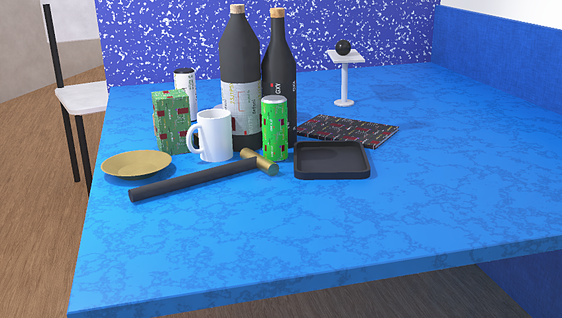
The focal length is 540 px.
What's the depth of the bottle at (241, 80) in this frame, in meters? Roughly is fine. Number only.
1.14

Say the depth of the plate at (136, 164). Answer in meters. Roughly is fine. Number only.
1.14

Not the pixel distance, the real one: how far is the box at (171, 120) from the hammer at (206, 175), in meters? Roughly is fine. Number only.
0.19

What depth does the camera see the spot at (270, 57) at, in meters? Roughly is fine. Number only.
1.15

Is the camera more than 0.59m away from the hammer at (206, 175)? Answer yes or no.
Yes.

Measure the straight-line distance from the bottle at (241, 80) to the spot at (272, 150). Answer in meters. Roughly is fine. Number only.
0.16

